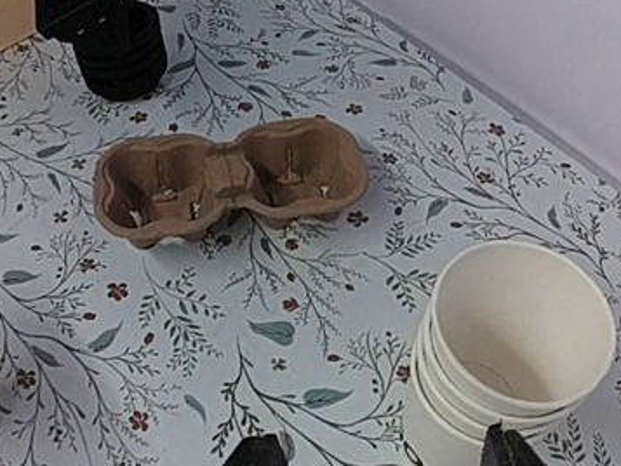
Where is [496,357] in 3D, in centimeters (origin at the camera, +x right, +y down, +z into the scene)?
(10.1, 7.0, 31.2)

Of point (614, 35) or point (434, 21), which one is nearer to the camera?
point (614, 35)

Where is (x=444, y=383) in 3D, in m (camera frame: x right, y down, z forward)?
(0.057, 0.066, 0.248)

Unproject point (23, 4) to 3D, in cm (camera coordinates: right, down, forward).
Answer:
(-34.0, -25.2, 59.8)

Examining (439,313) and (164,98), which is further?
(164,98)

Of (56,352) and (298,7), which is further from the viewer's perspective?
(298,7)

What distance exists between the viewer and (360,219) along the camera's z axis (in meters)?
0.488

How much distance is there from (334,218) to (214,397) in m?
0.162

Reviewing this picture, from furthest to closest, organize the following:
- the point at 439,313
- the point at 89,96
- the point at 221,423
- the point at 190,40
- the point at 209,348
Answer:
the point at 190,40 > the point at 89,96 > the point at 209,348 > the point at 221,423 > the point at 439,313

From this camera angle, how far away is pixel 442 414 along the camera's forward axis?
0.267 metres

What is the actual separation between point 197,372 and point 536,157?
377mm

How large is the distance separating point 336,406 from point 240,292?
0.111 meters

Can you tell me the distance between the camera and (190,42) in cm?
63.6

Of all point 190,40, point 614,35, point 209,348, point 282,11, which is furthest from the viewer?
point 282,11

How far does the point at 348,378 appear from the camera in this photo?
1.304ft

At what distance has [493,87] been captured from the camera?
63.2 centimetres

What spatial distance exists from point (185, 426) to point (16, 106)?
381 millimetres

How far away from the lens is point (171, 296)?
429 mm

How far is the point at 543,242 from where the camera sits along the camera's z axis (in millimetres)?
481

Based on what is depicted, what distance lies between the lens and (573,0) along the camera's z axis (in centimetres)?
49.6

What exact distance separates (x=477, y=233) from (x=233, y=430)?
255 mm

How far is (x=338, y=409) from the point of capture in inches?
15.04

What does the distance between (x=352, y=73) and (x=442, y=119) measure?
0.112 m
